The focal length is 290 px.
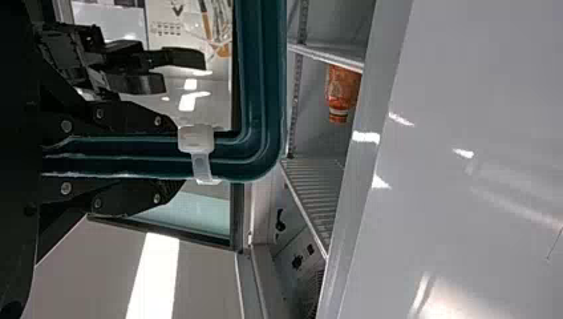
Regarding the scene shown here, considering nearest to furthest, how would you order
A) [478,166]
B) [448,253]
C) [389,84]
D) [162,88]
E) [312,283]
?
[389,84] → [478,166] → [448,253] → [162,88] → [312,283]

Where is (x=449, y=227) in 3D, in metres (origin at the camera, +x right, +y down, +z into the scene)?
(0.154, 0.064, 0.263)

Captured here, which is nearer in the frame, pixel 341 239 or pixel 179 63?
pixel 341 239

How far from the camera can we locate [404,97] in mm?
197

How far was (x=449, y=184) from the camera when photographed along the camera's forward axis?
24.0 centimetres

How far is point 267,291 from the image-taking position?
698mm

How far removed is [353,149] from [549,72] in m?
0.155

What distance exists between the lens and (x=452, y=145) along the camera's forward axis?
0.734 feet

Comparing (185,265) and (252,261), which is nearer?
(252,261)

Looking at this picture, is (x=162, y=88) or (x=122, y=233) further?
(x=122, y=233)

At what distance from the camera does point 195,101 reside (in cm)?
71.1

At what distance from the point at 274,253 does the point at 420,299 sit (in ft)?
1.826

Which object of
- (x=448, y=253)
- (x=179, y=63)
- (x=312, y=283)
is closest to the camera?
(x=448, y=253)

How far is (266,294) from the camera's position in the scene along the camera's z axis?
0.692 m

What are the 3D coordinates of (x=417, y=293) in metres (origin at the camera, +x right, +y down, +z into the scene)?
(0.140, 0.139, 0.294)

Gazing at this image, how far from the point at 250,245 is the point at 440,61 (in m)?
0.745

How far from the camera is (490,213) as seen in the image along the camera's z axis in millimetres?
267

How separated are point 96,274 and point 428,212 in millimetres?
1838

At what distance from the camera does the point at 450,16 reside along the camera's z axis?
0.590 ft

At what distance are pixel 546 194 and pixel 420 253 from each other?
0.447ft

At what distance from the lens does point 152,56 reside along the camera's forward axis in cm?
44.8

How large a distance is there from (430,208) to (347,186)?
0.074 m

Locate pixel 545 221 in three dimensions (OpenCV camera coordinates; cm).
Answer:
(26.9, 6.4, 29.1)
